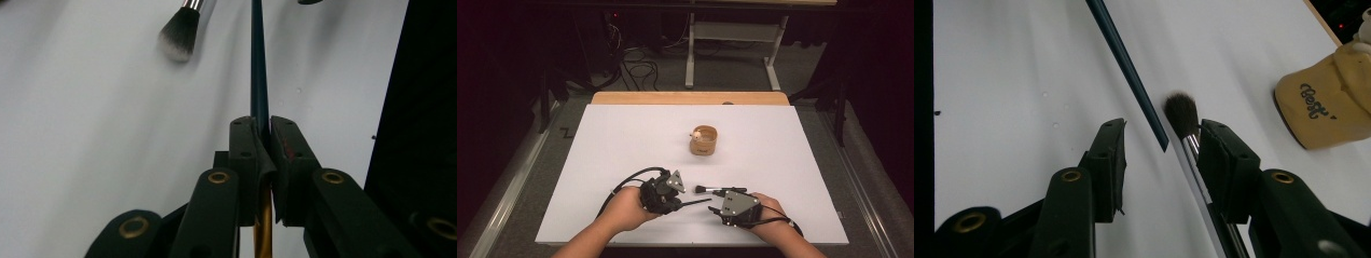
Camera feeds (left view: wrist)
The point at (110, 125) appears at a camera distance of 0.165 m.
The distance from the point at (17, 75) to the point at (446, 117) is 0.335 m.
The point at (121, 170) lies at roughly 0.161 m from the camera.
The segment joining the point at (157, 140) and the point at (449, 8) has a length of 0.287 m.
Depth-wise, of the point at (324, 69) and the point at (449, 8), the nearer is the point at (324, 69).
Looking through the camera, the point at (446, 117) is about 0.214 m away.
